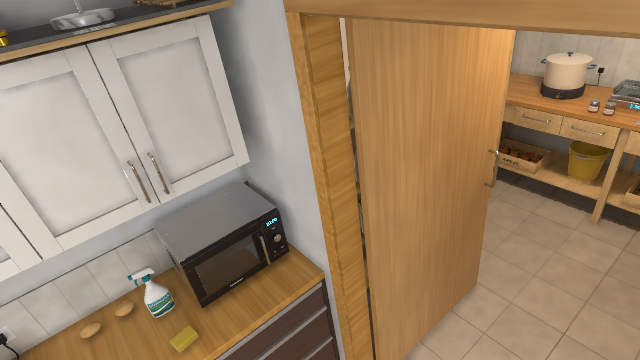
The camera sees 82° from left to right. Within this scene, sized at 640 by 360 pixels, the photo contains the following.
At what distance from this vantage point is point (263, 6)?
1.171m

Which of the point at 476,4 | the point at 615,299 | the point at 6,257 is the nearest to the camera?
the point at 476,4

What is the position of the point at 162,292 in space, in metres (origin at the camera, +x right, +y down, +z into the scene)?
(-0.699, 0.499, 1.629)

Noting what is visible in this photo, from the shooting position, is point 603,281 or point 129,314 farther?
point 603,281

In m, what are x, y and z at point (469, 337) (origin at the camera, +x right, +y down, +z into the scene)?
(0.948, 0.999, 2.328)

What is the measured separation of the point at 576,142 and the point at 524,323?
1729 mm

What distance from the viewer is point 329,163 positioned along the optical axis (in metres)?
1.304

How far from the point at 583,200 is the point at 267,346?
3043mm

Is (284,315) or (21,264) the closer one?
(21,264)

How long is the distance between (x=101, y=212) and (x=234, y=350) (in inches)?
30.75

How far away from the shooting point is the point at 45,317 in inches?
63.46

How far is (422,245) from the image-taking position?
6.189 ft

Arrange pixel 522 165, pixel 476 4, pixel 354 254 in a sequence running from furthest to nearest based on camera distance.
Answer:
1. pixel 522 165
2. pixel 354 254
3. pixel 476 4

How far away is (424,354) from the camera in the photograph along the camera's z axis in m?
2.276

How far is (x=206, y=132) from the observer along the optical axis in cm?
143.1

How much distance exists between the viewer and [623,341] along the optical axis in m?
2.178

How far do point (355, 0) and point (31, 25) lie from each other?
114.7cm

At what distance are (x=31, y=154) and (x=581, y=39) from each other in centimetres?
370.2

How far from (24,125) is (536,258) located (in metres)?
3.114

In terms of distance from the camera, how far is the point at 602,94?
2899mm

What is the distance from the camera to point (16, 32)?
116.6cm

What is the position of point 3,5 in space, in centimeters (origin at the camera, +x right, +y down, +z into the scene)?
(-102.8, -56.7, 119.3)
